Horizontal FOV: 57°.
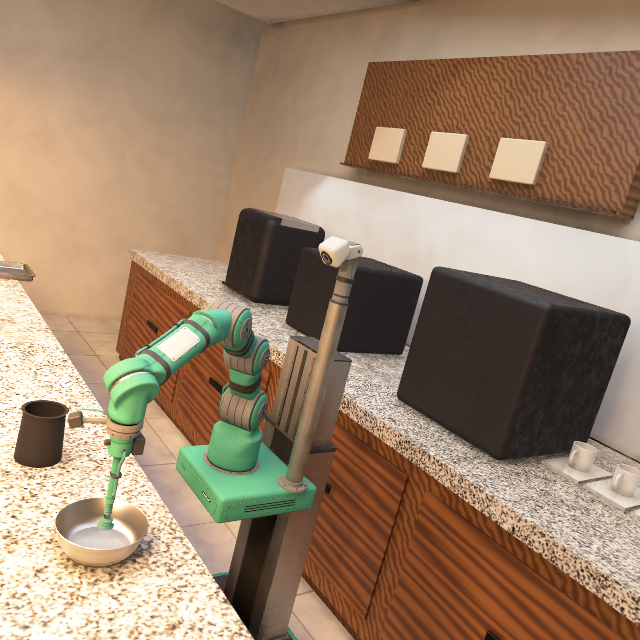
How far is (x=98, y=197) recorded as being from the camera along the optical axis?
553.4cm

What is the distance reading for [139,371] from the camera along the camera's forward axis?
1.11 m

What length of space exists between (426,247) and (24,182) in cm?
360.3

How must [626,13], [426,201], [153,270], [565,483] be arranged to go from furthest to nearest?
1. [153,270]
2. [426,201]
3. [626,13]
4. [565,483]

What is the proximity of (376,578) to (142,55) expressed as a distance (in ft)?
16.14

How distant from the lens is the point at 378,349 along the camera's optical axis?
334.0 centimetres

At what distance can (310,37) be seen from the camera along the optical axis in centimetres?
518.1

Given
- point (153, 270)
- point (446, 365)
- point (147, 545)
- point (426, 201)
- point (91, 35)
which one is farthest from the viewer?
point (91, 35)

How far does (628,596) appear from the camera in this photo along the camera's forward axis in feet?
5.11

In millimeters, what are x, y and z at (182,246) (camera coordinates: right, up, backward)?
(-1424, 761, -6151)

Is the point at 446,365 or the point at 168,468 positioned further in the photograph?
the point at 168,468

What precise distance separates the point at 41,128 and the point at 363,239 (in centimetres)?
303.1

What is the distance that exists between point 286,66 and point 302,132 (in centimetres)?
76.8

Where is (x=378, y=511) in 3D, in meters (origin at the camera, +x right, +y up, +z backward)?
(0.231, -0.756, -2.345)

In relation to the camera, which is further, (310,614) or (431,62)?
(431,62)

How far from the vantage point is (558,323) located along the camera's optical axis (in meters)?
2.13

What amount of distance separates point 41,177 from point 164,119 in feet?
4.09

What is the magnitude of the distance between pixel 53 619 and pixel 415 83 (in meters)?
3.74

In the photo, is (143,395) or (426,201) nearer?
(143,395)

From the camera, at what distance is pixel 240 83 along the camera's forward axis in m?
5.96

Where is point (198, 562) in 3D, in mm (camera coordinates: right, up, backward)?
(-255, -508, -1245)

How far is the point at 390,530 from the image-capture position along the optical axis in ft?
7.50

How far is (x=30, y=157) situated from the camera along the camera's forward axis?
511.8 cm
